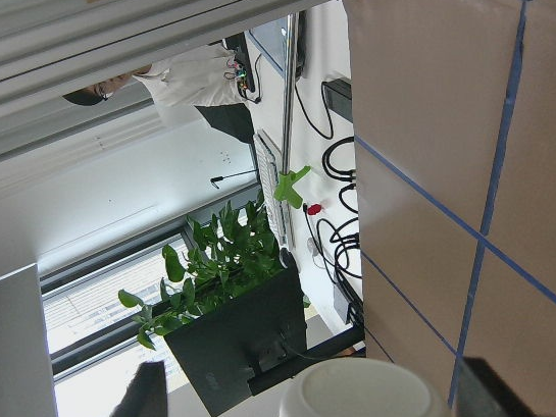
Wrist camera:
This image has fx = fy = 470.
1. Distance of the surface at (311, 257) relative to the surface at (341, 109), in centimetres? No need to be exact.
71cm
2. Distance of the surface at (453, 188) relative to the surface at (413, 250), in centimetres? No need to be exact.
16cm
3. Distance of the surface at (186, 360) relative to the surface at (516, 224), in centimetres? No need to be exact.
80cm
